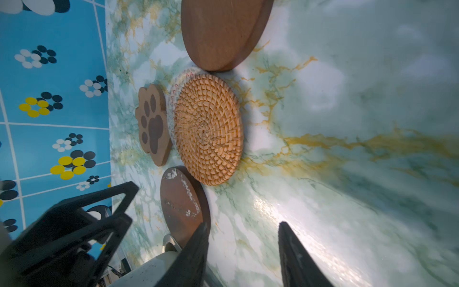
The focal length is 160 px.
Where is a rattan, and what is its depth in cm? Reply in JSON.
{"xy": [209, 133], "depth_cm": 16.1}
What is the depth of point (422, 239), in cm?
8.3
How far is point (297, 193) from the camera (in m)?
0.123
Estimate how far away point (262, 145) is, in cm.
13.9
